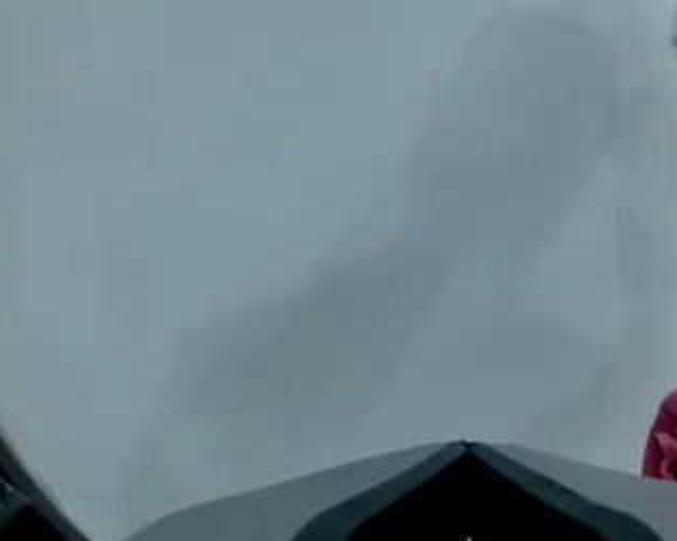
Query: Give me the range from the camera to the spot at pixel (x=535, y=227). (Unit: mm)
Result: 301
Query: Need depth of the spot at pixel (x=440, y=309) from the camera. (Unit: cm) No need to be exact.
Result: 33
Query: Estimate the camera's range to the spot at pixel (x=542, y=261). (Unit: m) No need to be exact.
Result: 0.30
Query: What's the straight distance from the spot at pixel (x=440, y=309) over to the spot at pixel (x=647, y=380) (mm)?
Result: 313
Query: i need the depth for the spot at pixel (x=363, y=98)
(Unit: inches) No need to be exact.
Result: 13
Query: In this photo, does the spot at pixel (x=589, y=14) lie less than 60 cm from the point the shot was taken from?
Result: Yes.
